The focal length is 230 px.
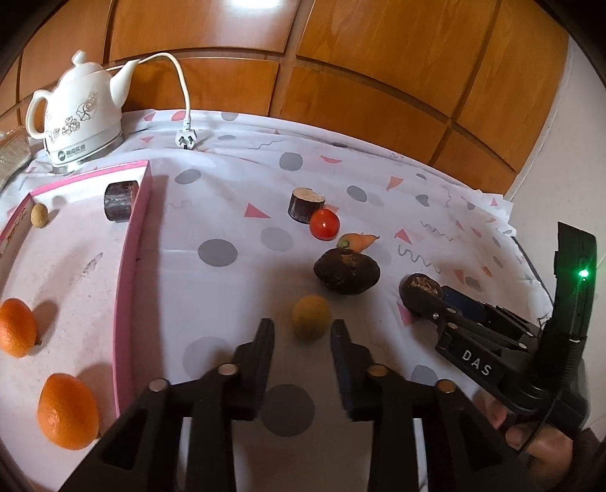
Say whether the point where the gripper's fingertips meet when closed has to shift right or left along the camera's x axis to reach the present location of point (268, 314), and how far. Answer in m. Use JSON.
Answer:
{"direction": "left", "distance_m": 0.020}

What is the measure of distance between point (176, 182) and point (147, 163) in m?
0.040

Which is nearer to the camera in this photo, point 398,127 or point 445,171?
point 398,127

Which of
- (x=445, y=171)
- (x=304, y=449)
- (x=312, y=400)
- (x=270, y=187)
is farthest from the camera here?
(x=445, y=171)

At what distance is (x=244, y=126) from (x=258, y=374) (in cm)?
39.1

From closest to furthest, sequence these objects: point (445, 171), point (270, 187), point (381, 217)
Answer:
point (270, 187)
point (381, 217)
point (445, 171)

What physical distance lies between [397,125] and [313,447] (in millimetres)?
531

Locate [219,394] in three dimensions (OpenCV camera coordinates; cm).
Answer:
(-2.6, 4.2, 6.3)

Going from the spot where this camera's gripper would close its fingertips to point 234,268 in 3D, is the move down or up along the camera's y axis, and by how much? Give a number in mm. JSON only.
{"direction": "up", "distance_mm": 32}

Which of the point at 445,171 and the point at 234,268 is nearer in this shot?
the point at 234,268

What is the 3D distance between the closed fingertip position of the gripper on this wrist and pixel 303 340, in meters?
0.017

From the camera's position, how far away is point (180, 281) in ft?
0.465

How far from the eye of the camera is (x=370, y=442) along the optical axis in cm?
10.2

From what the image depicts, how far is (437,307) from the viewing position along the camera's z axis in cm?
14.8

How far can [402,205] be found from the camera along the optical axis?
0.322 meters

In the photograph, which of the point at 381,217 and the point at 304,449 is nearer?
the point at 304,449

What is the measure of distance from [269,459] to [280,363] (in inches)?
2.27

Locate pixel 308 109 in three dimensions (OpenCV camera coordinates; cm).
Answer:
(1.4, -29.3, 37.0)

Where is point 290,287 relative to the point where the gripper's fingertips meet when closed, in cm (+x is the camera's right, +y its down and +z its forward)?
(-0.7, -1.8, 3.6)

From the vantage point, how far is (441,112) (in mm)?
363

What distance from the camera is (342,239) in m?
0.201

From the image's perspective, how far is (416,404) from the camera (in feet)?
0.205

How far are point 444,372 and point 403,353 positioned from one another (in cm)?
4.5

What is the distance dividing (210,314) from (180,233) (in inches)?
3.06

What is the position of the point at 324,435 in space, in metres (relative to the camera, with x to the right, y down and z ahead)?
(0.013, 0.094, 0.102)

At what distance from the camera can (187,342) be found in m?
0.117

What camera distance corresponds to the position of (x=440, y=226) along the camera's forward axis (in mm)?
322
